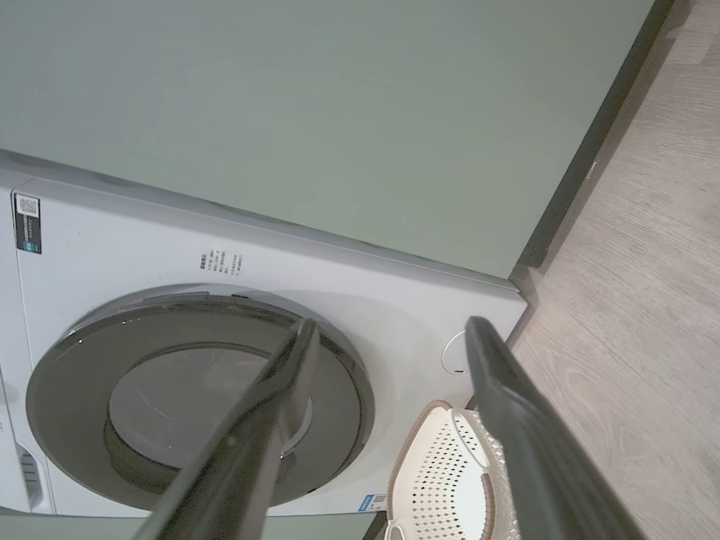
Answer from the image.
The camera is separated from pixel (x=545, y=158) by 52.8 centimeters.
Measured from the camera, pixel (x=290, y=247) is 51.0 centimeters away.
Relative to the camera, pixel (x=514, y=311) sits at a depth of 63.3 centimeters.
